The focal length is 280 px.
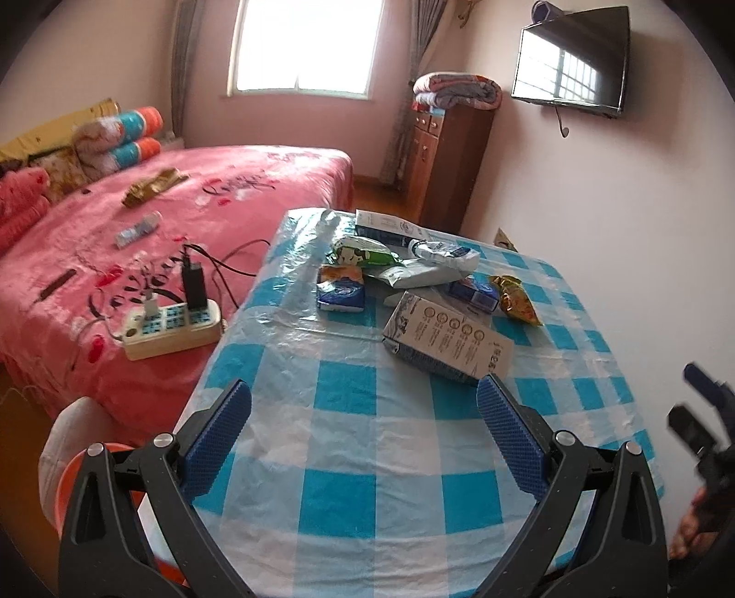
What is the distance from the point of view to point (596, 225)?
25.18 inches

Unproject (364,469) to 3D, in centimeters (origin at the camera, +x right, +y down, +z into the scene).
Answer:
(0.0, 13.4, 19.6)

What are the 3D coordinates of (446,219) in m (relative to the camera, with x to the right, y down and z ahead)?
(0.551, -0.540, 1.757)

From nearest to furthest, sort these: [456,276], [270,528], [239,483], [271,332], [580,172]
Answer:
1. [270,528]
2. [239,483]
3. [271,332]
4. [456,276]
5. [580,172]

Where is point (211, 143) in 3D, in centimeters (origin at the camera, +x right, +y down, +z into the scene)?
(-157.1, -162.2, 227.3)

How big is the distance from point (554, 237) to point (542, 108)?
614 millimetres

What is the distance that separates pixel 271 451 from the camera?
0.632 feet

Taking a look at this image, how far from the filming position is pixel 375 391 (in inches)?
10.13

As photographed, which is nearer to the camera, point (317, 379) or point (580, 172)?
point (317, 379)

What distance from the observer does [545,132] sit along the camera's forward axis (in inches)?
33.38

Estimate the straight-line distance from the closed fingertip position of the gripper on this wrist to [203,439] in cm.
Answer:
7.9

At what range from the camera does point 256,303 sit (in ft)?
1.01

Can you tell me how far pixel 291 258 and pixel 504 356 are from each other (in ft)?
0.98

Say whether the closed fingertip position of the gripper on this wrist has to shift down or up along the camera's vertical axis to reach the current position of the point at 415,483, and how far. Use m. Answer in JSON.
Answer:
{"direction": "down", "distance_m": 0.113}

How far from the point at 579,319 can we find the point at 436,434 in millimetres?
406

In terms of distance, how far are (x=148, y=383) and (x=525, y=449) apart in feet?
1.43

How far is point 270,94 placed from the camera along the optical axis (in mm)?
2053

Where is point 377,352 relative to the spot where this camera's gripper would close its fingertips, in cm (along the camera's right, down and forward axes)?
(1.5, 1.9, 16.4)

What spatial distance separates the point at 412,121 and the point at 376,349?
244.4 centimetres

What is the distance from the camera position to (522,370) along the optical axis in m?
0.30

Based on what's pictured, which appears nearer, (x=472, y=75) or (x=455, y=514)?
(x=455, y=514)

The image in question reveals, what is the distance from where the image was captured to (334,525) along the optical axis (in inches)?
6.15

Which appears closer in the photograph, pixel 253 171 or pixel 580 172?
pixel 580 172

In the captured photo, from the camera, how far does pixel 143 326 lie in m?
0.33

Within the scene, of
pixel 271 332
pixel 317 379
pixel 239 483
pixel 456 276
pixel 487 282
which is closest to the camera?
pixel 239 483

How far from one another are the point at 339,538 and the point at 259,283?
12.10 inches

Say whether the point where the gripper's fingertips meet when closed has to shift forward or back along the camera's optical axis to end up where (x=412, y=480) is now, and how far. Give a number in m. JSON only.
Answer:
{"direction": "forward", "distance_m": 0.063}
